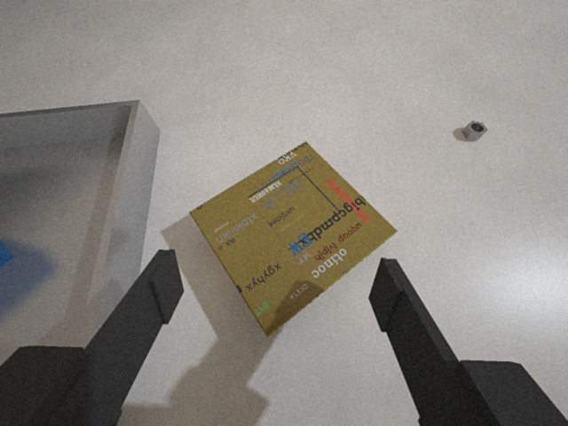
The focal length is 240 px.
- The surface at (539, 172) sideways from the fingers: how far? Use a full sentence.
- The left-right offset of the surface at (539, 172) with respect to the end effector is 18.2 centimetres right.
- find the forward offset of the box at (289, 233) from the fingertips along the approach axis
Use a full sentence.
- The forward distance from the fingertips along the tool axis to the box at (289, 233) is 3.3 centimetres.
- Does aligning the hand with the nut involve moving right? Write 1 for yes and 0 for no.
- 1
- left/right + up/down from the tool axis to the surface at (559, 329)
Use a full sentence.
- Aligning the claw with the surface at (559, 329) in the tool frame takes 14.8 centimetres right and 4.7 centimetres down.
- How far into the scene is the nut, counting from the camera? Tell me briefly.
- The depth of the nut is 18.1 centimetres.
